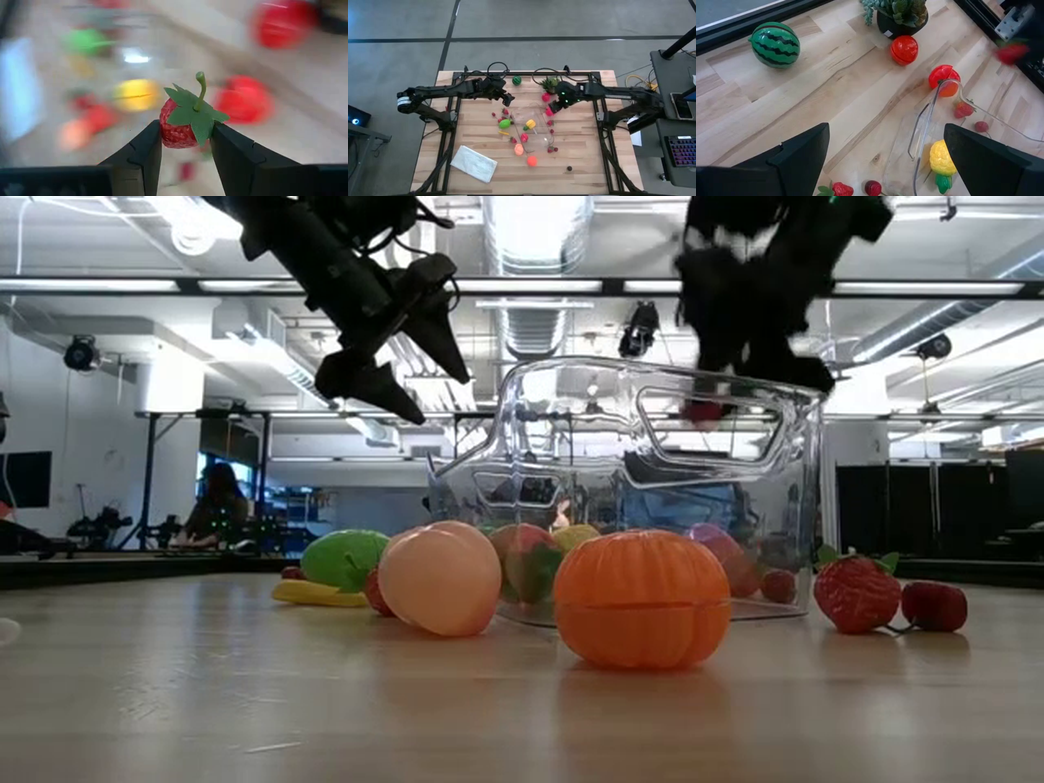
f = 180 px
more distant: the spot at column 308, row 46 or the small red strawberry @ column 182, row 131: the spot at column 308, row 46
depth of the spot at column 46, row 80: 42.0 centimetres
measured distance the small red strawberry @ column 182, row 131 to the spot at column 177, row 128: 0.3 centimetres
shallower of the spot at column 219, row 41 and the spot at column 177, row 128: the spot at column 177, row 128
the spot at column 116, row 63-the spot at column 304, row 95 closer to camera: the spot at column 304, row 95
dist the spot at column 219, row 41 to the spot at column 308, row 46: 10.5 centimetres
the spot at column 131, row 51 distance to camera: 31.6 centimetres
